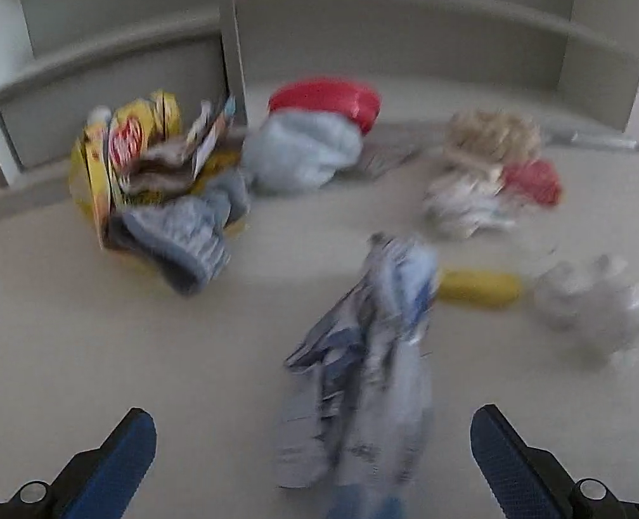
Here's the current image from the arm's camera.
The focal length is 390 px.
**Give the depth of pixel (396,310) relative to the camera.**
Around 15.8 centimeters.

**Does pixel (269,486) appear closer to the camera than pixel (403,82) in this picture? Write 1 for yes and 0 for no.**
1

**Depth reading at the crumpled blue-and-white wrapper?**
Around 14.4 centimeters.

